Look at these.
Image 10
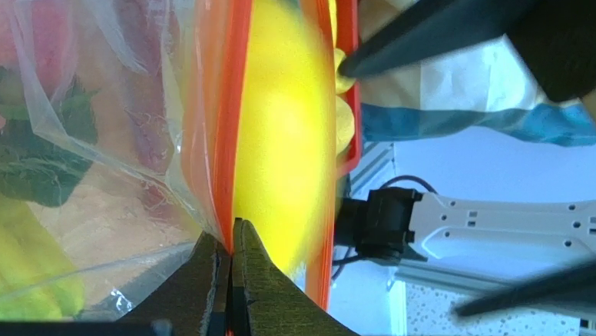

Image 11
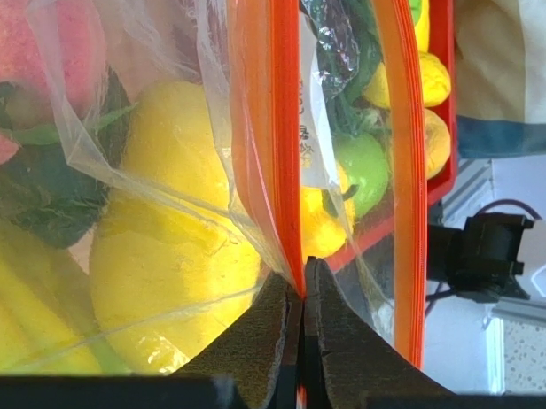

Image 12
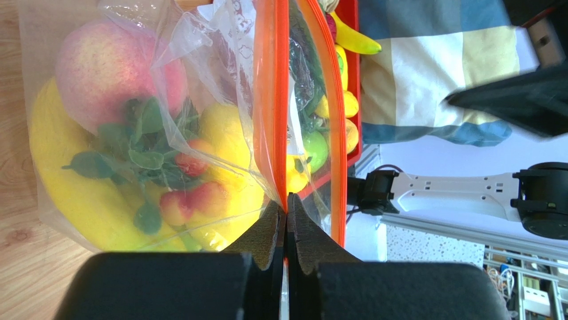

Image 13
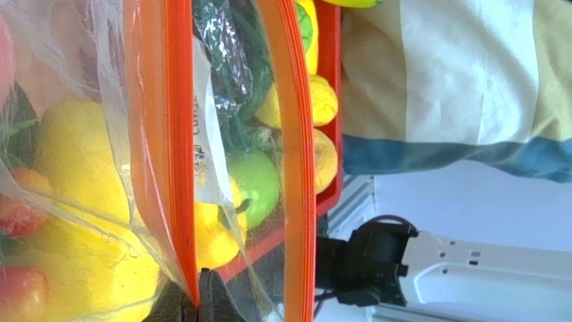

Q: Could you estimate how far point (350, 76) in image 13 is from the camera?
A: 68.3 cm
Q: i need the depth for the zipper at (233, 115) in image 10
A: 12.3 cm
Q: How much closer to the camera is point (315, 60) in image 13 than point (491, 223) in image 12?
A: 23.6 cm
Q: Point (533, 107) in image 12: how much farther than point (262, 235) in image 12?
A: 6.7 cm
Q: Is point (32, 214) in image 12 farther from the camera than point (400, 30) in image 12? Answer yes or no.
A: no
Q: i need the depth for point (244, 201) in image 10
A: 13.9 cm
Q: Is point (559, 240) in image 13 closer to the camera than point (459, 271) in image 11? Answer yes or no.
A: no
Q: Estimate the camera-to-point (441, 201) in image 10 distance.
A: 56.3 cm
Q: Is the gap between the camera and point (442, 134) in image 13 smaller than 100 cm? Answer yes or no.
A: yes
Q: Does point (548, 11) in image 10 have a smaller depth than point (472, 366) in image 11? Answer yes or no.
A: yes
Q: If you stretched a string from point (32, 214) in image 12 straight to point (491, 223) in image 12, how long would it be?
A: 94.9 cm
